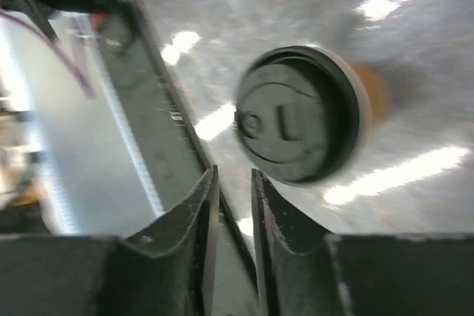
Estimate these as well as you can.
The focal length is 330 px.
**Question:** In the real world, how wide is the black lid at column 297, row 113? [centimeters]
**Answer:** 7.8 cm

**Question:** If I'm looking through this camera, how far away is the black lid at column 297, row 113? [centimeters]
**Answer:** 18.7 cm

